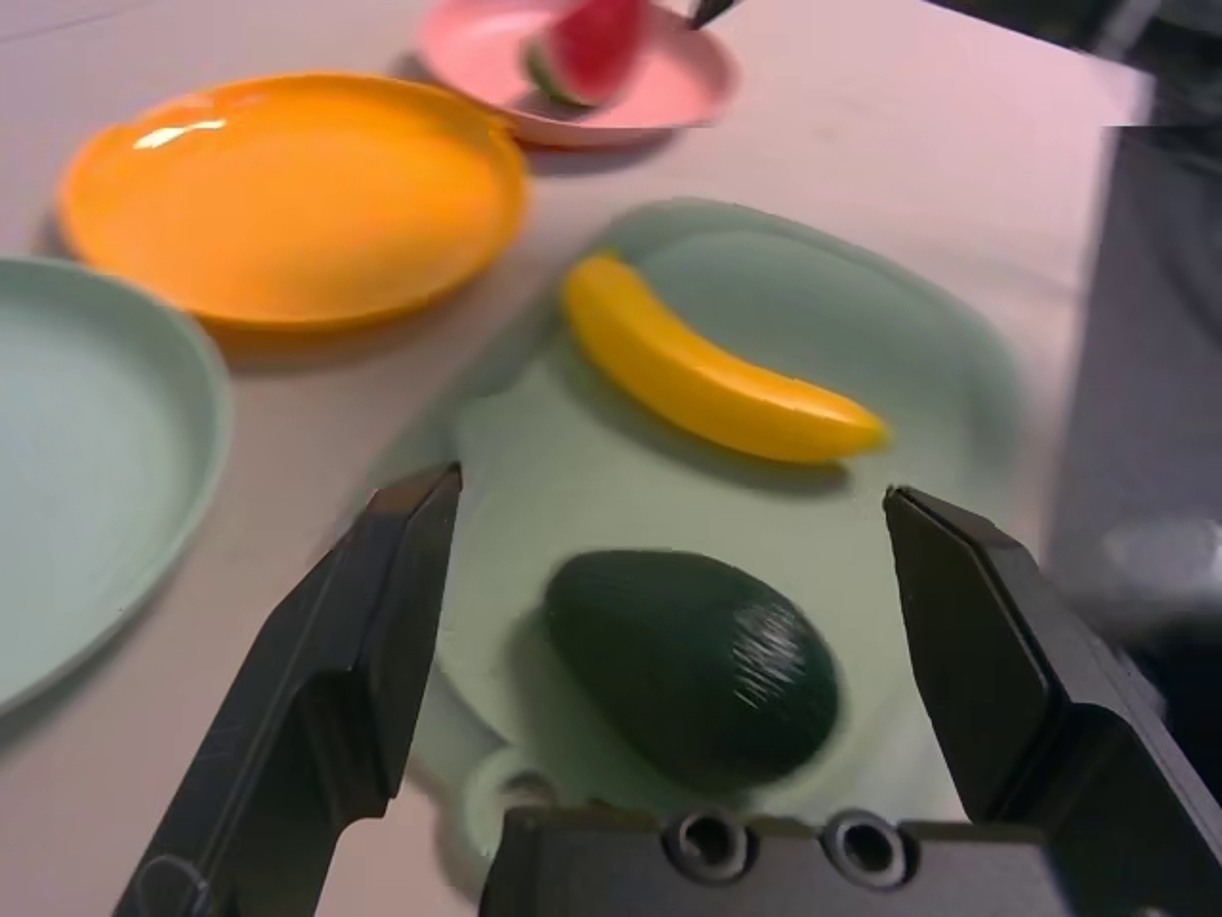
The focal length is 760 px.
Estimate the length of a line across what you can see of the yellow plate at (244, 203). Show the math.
True size ≈ 20.1 cm
Edge pixels: (56, 203), (526, 203)
Apparent size = 526 − 56 = 470 px
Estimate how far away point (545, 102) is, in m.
0.447
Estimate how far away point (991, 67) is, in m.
0.579
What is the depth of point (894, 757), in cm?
23.6
